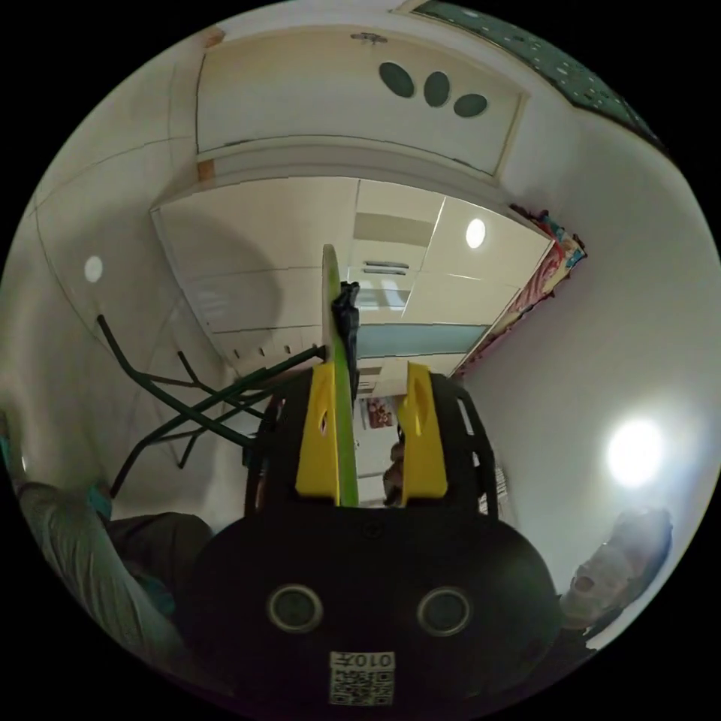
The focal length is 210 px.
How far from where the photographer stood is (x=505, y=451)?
241.2cm

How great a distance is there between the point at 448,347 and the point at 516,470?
6.677 feet

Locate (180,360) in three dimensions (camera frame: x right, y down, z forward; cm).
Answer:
(-90.1, -3.6, 81.7)

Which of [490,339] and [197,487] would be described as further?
[490,339]

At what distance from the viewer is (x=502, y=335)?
2090mm

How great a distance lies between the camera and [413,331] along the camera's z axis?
1.591 meters

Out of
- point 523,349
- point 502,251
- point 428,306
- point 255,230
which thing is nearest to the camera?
point 255,230

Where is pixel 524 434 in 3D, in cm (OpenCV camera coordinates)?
(205.7, 83.8, 213.3)

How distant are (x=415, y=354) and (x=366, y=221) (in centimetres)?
133.3

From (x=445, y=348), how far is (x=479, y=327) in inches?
15.03

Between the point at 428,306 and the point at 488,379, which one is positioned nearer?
the point at 428,306

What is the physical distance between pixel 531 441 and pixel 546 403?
0.541 m

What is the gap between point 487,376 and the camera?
2.721 m

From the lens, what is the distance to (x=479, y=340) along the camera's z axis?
1915 mm

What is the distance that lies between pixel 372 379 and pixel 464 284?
52.10 inches

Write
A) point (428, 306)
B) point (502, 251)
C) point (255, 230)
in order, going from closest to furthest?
1. point (255, 230)
2. point (502, 251)
3. point (428, 306)

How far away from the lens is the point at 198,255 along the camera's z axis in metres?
0.652

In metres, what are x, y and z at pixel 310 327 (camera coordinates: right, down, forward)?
(-0.315, -0.245, 1.254)

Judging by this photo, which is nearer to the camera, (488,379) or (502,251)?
(502,251)

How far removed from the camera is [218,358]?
125.6 centimetres

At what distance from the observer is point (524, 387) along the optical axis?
6.964ft

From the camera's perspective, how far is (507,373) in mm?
2371

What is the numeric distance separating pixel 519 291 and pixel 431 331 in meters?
0.792
